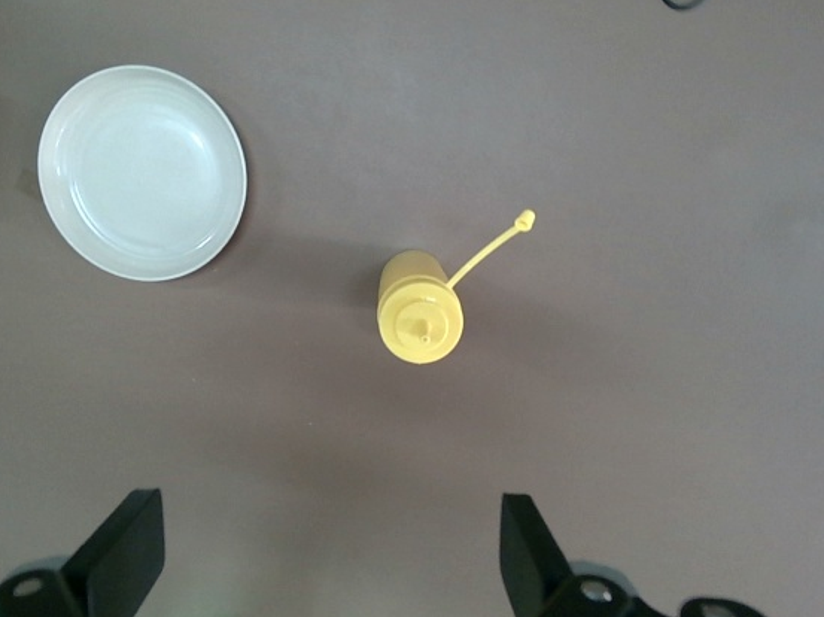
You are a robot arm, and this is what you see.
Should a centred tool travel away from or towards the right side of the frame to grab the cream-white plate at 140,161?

Away from

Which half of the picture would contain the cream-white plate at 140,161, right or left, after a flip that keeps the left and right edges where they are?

Left

